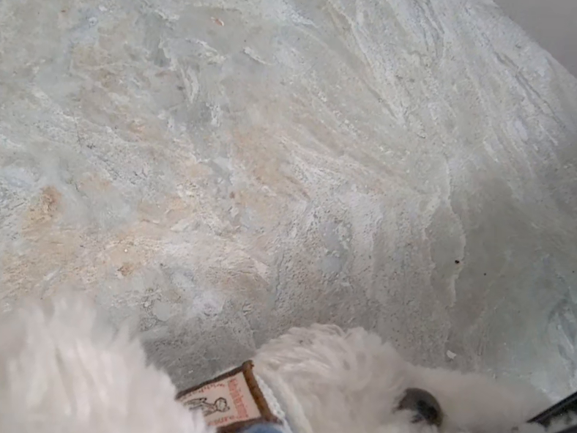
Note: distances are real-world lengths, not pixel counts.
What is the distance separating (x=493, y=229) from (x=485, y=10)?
29.4 centimetres

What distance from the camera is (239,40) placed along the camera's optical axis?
0.433 metres

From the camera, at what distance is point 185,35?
411 mm

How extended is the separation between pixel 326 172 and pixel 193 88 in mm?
115

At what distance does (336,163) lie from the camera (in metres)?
0.392

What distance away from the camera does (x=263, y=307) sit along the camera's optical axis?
0.294 m

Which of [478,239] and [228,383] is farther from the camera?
[478,239]

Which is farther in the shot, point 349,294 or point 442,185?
point 442,185

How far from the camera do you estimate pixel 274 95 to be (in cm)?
40.9

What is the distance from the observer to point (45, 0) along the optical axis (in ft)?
1.231

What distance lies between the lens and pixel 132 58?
0.374 m

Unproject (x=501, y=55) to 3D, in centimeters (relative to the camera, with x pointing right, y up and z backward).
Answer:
(20.8, 14.2, -57.6)

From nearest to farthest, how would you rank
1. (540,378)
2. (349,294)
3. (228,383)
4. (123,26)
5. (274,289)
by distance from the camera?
1. (228,383)
2. (274,289)
3. (349,294)
4. (540,378)
5. (123,26)

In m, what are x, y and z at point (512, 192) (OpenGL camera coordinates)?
(0.181, 0.012, -0.453)

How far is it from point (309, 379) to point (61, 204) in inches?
7.89

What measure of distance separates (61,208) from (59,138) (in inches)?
2.01

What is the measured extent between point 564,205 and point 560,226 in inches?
1.01

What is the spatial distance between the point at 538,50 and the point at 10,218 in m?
0.564

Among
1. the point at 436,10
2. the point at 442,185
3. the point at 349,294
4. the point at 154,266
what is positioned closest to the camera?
the point at 154,266

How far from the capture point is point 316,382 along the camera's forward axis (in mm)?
151

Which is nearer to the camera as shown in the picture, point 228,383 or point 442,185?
point 228,383

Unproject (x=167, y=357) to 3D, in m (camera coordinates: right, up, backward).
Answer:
(-0.066, -0.072, -0.252)

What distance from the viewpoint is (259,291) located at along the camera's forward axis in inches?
11.81
